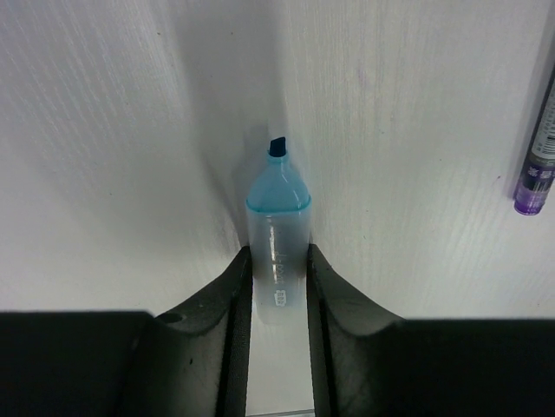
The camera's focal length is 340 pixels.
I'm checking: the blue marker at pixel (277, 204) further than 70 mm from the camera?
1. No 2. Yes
2. Yes
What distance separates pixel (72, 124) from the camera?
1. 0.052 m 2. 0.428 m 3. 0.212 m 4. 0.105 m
4. 0.105 m
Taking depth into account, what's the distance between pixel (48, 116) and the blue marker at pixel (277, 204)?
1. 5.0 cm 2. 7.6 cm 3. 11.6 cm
2. 7.6 cm
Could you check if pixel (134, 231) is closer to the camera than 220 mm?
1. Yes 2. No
1. Yes
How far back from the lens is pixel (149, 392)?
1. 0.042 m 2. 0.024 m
1. 0.042 m
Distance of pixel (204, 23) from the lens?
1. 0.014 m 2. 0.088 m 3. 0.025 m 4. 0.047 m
2. 0.088 m
